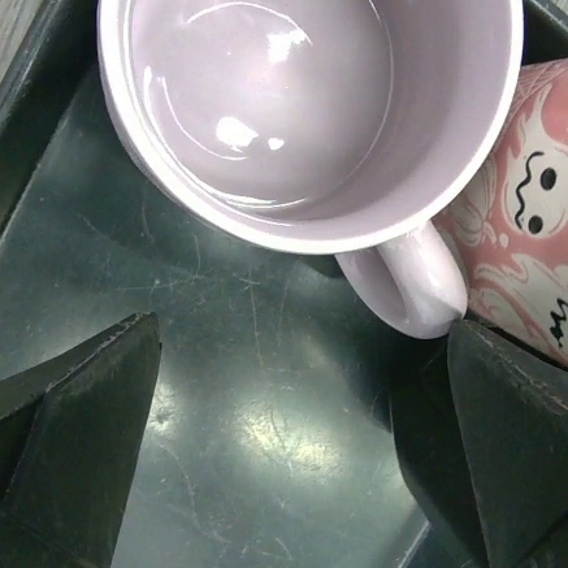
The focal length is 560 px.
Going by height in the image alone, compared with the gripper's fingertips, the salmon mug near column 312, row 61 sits higher.
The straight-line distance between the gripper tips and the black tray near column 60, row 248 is 9 centimeters.
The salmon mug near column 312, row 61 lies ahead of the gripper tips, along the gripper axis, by 7 centimeters.
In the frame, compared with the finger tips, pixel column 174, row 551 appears lower.
